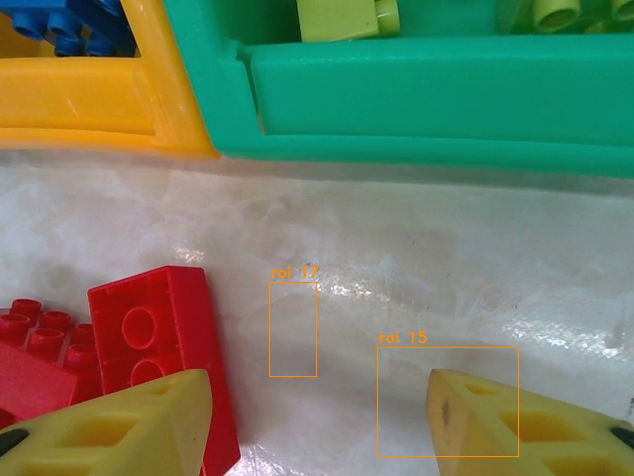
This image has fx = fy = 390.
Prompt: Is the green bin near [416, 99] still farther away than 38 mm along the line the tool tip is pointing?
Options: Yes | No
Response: No

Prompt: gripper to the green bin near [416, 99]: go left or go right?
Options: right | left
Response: right

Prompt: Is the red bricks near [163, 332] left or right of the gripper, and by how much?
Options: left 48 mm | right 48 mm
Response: left 48 mm

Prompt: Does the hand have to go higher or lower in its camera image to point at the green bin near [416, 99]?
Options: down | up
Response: up

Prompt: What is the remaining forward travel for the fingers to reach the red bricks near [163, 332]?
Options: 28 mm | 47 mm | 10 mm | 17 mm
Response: 28 mm

